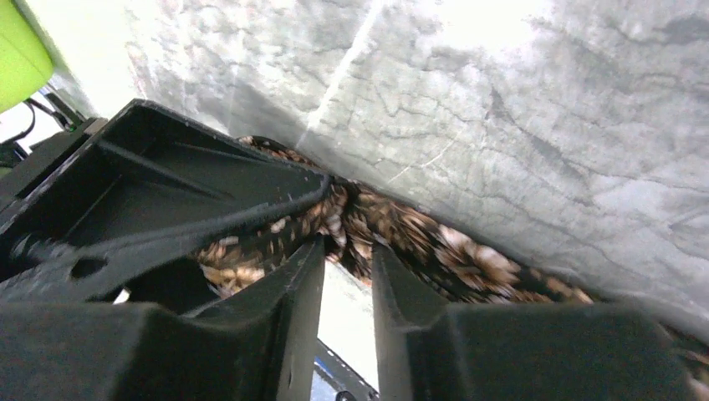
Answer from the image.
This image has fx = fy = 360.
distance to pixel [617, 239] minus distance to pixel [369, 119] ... -1.2 inches
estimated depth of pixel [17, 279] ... 3.8 inches
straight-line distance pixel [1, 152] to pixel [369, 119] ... 21.5 inches
